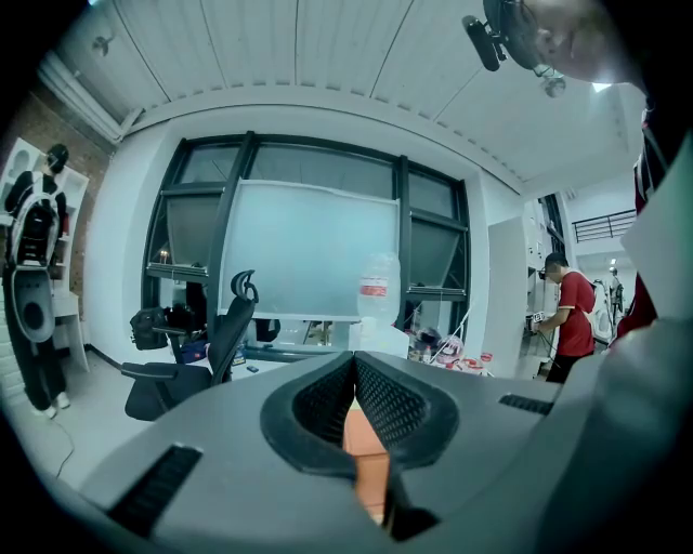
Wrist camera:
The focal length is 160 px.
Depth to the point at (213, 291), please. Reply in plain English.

The camera sees the point at (213, 291) at a depth of 1.1 m.

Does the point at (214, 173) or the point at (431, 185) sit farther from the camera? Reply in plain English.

Comparing the point at (214, 173) with the point at (431, 185), the object at greater depth is the point at (431, 185).

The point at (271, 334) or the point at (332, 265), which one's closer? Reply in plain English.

Looking at the point at (332, 265) and the point at (271, 334), the camera sits closer to the point at (332, 265).

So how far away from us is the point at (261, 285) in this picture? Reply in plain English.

The point at (261, 285) appears at a camera distance of 1.3 m.

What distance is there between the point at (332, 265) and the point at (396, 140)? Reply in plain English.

The estimated distance from the point at (396, 140) to the point at (332, 265) is 1.4 m.

